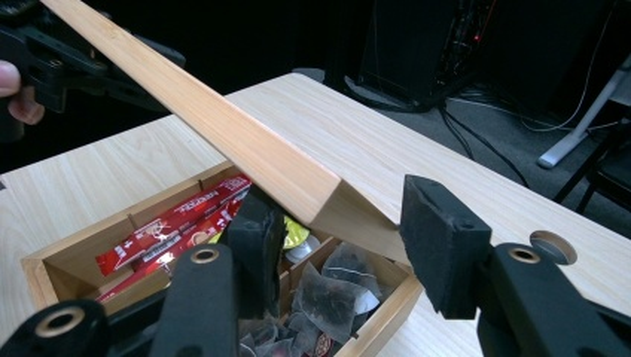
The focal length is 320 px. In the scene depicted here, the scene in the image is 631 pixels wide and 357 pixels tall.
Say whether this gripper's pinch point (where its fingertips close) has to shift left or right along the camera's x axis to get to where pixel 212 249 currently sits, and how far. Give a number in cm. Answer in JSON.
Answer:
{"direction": "left", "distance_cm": 3.1}

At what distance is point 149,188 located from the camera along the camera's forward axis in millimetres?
417

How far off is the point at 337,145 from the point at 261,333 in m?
0.322

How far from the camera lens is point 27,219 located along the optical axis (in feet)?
1.216

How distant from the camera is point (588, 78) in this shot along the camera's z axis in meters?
1.633

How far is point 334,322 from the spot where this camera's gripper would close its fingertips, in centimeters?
15.6

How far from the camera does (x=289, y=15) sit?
49.19 inches

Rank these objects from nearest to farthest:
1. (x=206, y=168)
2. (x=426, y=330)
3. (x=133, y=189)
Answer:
(x=426, y=330), (x=133, y=189), (x=206, y=168)

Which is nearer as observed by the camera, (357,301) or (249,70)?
(357,301)

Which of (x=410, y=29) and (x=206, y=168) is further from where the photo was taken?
(x=410, y=29)

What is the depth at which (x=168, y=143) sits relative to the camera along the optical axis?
48.8 centimetres

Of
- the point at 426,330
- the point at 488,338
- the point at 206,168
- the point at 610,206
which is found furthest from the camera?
the point at 610,206

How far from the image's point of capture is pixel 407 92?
1.768 meters

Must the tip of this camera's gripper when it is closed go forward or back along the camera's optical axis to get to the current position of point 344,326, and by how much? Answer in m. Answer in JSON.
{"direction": "forward", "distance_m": 0.117}

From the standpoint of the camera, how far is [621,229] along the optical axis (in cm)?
125.3

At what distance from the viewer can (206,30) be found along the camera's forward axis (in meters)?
1.041

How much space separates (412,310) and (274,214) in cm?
28.4

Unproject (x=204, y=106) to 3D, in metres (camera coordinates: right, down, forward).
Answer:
(-0.032, -0.021, 0.093)

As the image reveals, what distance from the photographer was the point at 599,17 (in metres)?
1.283

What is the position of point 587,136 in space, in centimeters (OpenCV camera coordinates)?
(149.5, -23.1, 176.2)

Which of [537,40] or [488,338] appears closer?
[488,338]

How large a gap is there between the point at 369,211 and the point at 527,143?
1.930 m

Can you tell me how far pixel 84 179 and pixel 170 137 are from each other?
0.128m

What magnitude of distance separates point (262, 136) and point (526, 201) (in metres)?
0.467

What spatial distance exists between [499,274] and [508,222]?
0.403 m

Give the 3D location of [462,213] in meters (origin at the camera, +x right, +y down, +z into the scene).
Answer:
(0.034, 0.008, 0.075)

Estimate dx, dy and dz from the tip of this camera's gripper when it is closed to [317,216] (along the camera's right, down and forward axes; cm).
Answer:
(-0.8, 0.2, -4.2)
